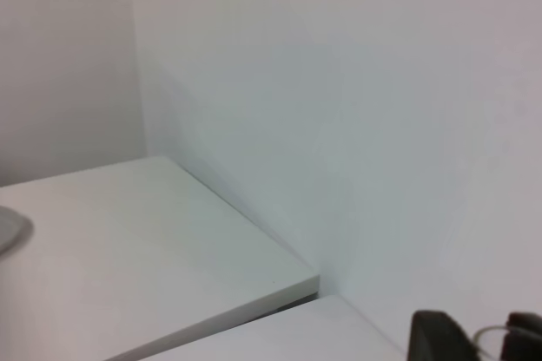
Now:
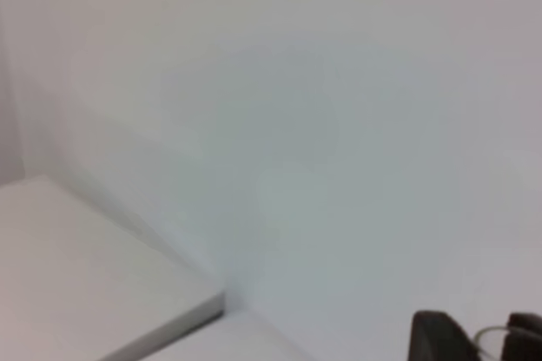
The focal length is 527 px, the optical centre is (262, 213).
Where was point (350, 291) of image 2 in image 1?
[442, 288]
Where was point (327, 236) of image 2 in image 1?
[423, 232]
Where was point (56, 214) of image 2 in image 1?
[174, 187]
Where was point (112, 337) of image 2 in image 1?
[214, 304]
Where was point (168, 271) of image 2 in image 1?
[269, 249]
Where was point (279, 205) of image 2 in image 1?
[377, 197]
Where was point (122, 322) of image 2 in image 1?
[223, 291]
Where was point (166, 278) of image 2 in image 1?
[266, 255]
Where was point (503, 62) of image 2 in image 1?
out of view
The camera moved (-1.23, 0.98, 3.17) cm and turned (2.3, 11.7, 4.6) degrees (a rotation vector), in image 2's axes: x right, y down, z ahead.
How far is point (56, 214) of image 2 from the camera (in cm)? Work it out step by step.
Same point in image 1: (174, 187)
Lens distortion: small
Corrected for the turn = (174, 187) rotated by (-2.3, -11.7, -4.6) degrees = (57, 219)
Disparity in y = 219 - 214 = 5 px, too small to triangulate
Depth by eye ≈ 91.2 cm
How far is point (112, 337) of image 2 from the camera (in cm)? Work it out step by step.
Same point in image 1: (214, 304)
Lens distortion: small
Corrected for the turn = (214, 304) rotated by (-2.3, -11.7, -4.6) degrees = (110, 338)
Disparity in x = 110 - 112 = -2 px, too small to triangulate
Depth by eye ≈ 63.9 cm
